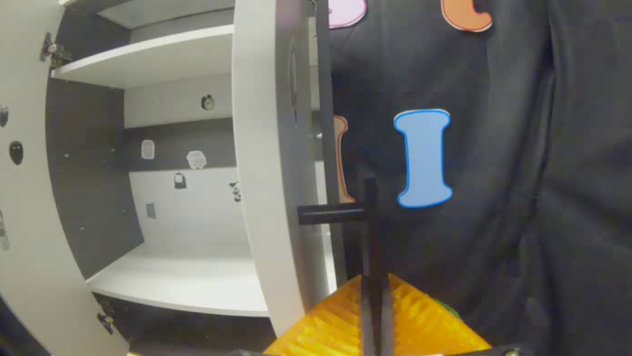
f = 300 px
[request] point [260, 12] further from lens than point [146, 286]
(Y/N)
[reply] N
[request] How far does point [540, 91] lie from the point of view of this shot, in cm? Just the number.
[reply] 61.1
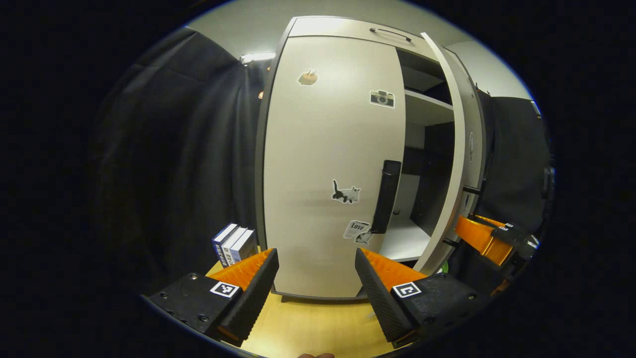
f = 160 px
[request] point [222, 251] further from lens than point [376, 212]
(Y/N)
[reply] Y
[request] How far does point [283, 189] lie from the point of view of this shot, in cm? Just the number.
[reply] 28.6
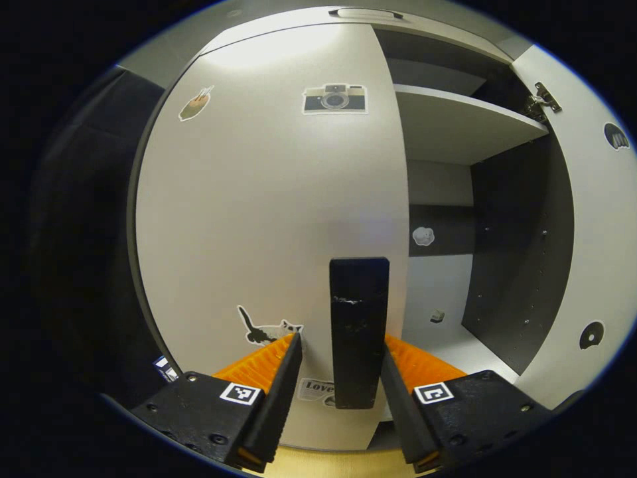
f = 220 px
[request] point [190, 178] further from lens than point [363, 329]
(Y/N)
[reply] Y
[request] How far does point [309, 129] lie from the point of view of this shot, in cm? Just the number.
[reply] 13.2
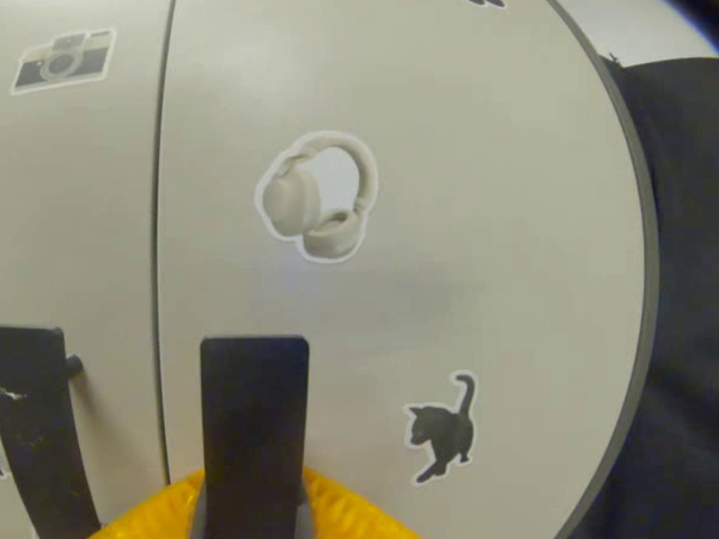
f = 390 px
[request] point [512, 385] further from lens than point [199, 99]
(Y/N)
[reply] Y
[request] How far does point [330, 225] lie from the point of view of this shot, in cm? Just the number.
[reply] 12.9
